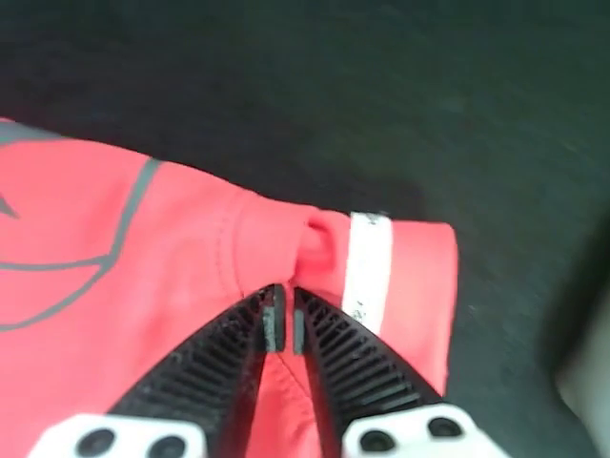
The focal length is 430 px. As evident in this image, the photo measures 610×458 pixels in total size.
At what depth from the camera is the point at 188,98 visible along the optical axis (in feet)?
0.441

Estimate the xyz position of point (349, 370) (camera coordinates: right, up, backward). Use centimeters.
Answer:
(1.1, -3.2, -9.4)

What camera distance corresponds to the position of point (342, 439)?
7.7cm

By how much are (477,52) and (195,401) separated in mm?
122

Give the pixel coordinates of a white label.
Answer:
[367, 267]

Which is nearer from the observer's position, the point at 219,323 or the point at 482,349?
the point at 219,323

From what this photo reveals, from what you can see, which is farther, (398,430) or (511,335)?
(511,335)

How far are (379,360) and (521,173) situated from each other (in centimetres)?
8.1

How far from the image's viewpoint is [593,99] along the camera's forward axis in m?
0.132

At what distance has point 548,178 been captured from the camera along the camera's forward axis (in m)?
0.137

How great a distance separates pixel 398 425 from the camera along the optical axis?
0.076 metres

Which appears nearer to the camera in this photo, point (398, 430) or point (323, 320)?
point (398, 430)

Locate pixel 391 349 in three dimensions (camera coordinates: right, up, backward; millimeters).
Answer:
(21, -29, -98)

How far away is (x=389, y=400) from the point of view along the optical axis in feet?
0.278

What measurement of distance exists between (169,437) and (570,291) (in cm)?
13.3

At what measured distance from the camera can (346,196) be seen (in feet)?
0.457

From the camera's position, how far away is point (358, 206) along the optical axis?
0.459 feet

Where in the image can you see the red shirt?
(144, 285)

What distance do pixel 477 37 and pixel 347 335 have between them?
9.5 centimetres
